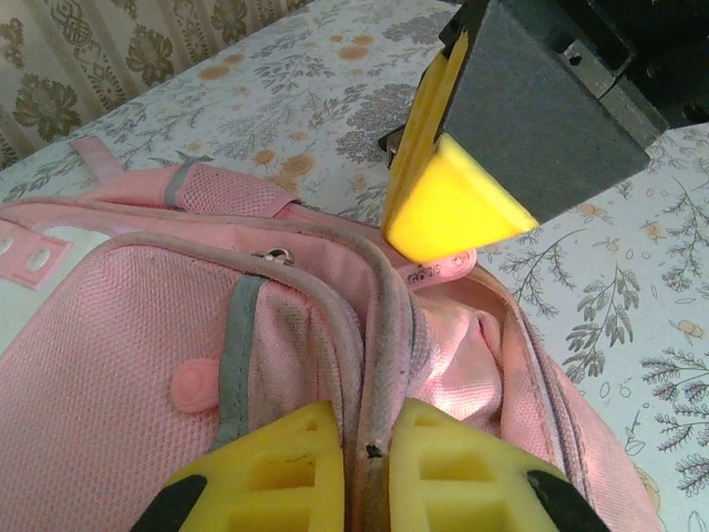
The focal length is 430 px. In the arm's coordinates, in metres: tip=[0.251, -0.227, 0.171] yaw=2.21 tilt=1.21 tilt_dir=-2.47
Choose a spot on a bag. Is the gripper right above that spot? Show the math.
Bag: pixel (161, 270)
Going straight down, the gripper lands at: (366, 424)
Offset right in the image ≈ -0.067 m
Offset up in the image ≈ 0.055 m
Image right, in the arm's axes = (cos(yaw), sin(yaw)) = (cos(2.21), sin(2.21)) = (-0.597, 0.803)
Image up, in the arm's axes = (-sin(yaw), cos(yaw)) = (-0.803, -0.597)
Move = offset right × image right + offset up × image up = -0.067 × (-0.597, 0.803) + 0.055 × (-0.803, -0.597) = (-0.004, -0.087) m
New position = tip + move = (0.251, -0.227) + (-0.004, -0.087) = (0.247, -0.314) m
Length of the move = √((-0.004)² + (-0.087)²) = 0.087 m
Lined up (within 0.02 m)? 0.087 ≥ 0.02, so no
